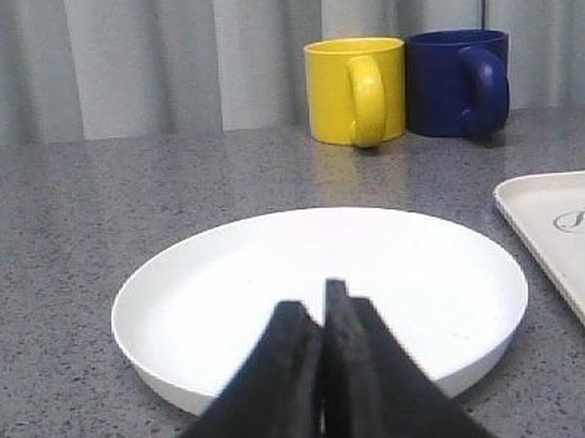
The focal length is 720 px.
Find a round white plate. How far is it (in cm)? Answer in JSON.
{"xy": [217, 303], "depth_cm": 36.0}
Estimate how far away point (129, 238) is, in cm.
45.8
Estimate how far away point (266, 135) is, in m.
0.684
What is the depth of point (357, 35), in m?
0.684
